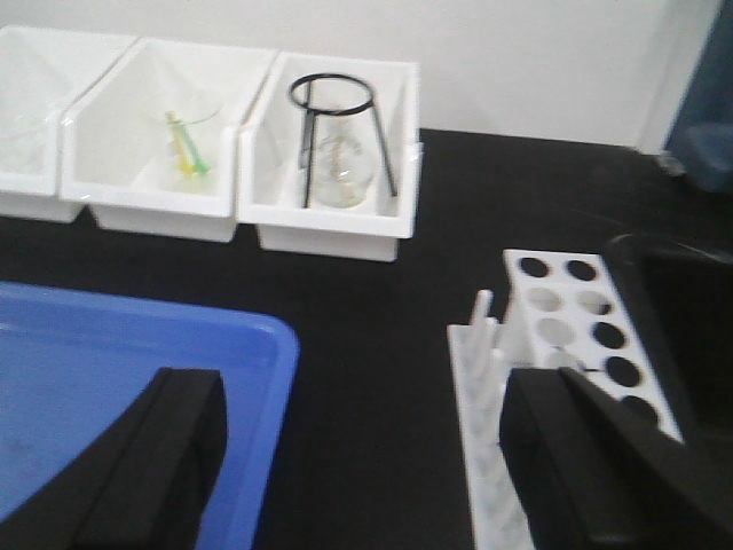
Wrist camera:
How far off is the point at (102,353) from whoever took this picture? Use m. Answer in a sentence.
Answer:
Along the camera's viewing axis, the point at (102,353) is 0.447 meters out.
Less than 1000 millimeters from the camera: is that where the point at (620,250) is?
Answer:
Yes.
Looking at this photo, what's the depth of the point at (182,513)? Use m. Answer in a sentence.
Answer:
From the lens, the point at (182,513) is about 0.086 meters away.
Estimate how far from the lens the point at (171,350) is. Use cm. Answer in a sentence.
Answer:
The point at (171,350) appears at a camera distance of 45.3 centimeters.
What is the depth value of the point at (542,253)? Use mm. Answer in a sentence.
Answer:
Seen from the camera, the point at (542,253) lies at a depth of 428 millimeters.
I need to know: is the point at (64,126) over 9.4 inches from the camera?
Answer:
Yes.
